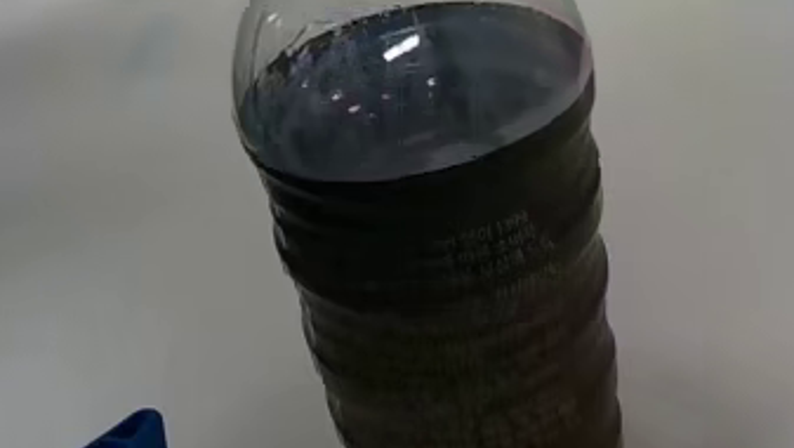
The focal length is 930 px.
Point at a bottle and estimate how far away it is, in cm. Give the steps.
Position in the image: (434, 206)
Opposite edges: (269, 198), (594, 92)
Span in the image = sqrt((594 - 269)^2 + (198 - 92)^2) = 342 px
True span ≈ 6.2 cm
Depth = focal length * true span / span in the image = 930 * 6.2 / 342 = 16.9 cm
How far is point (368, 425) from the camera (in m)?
0.19
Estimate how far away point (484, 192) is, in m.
0.16
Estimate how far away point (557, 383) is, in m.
0.19
